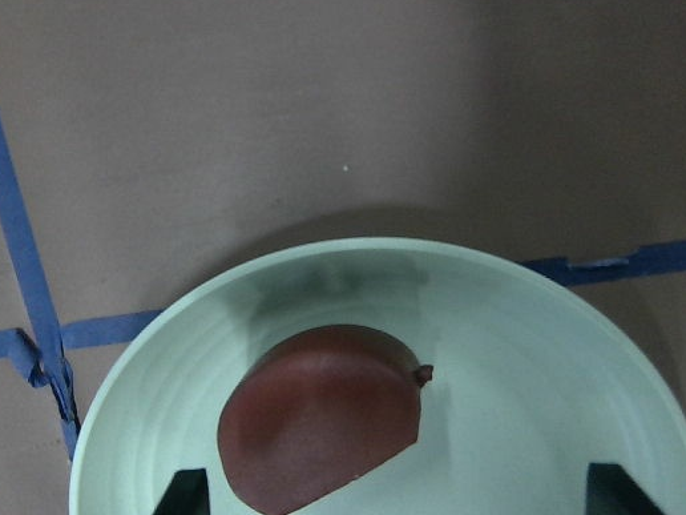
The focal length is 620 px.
> Please determine whether the spot at pixel (660,141) is closer to the camera than the spot at pixel (64,435). Answer yes or no.
Yes
> At what distance from the camera does the spot at pixel (95,459) appear? Tell me briefly.
The depth is 19.4 cm.
> depth of the spot at pixel (205,489)
Tell me briefly.
It's 14.2 cm away.
> Estimate how far from the lens the spot at pixel (338,273) is. Tell me briefly.
The camera is 18.8 cm from the spot at pixel (338,273).
